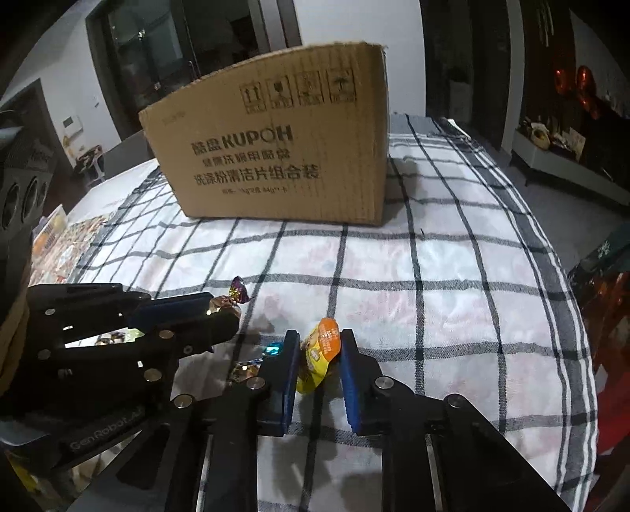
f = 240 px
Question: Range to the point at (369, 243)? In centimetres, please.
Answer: 19.8 cm.

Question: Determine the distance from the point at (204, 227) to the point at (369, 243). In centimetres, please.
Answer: 18.5 cm.

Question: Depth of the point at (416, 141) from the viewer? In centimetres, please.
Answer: 33.3 cm.

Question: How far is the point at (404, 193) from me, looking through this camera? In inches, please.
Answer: 9.4 in.

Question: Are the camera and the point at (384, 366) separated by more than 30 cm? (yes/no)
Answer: No.

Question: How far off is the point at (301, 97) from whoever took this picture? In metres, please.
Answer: 0.130 m.

